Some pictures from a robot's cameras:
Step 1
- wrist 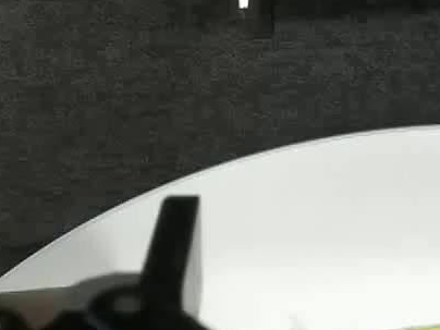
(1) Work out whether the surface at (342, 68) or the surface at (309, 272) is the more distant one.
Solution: the surface at (342, 68)
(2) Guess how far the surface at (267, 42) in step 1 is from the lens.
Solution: about 1.43 m
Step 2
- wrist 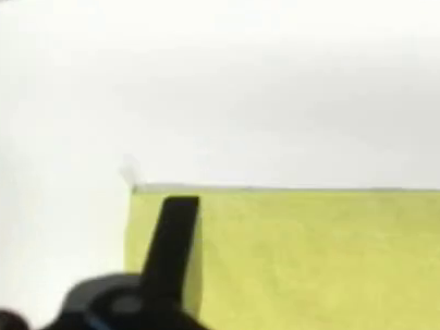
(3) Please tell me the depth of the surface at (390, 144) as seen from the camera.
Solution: about 0.58 m
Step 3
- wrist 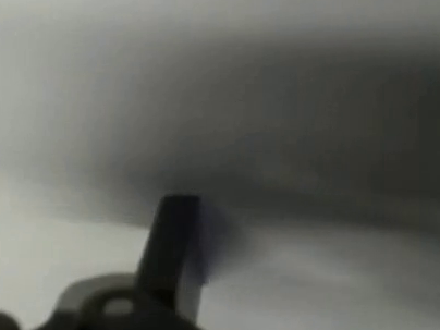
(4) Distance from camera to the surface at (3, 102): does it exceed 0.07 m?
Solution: yep
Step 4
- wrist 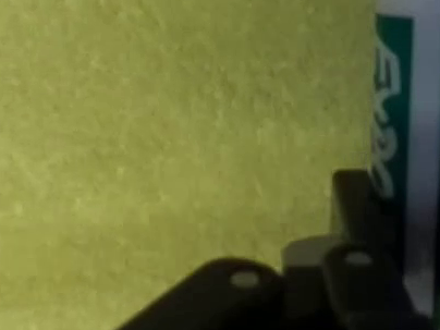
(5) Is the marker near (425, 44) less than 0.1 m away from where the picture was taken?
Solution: nope
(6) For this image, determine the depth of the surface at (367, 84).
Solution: about 0.19 m
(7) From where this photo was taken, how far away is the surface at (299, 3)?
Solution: about 0.19 m
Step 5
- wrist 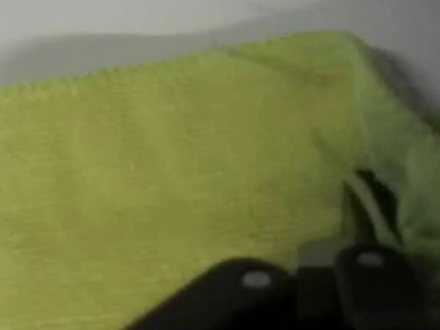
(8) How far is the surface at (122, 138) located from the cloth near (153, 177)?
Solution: about 0.01 m
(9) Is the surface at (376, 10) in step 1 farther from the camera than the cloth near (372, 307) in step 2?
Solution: yep
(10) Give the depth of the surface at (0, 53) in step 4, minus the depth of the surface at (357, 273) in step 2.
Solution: -0.39 m
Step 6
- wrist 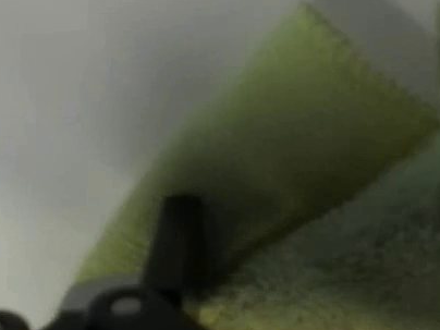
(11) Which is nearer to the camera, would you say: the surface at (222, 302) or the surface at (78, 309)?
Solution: the surface at (78, 309)
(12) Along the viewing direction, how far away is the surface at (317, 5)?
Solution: about 0.15 m
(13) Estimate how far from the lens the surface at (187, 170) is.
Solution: about 0.16 m
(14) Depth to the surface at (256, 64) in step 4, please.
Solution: about 0.20 m
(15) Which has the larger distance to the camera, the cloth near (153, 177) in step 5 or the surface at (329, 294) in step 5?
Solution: the cloth near (153, 177) in step 5
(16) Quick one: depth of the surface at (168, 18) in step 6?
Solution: about 0.15 m
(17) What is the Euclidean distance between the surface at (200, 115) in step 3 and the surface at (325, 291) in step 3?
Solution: about 0.04 m
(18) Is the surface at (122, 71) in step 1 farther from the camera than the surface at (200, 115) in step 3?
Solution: yep
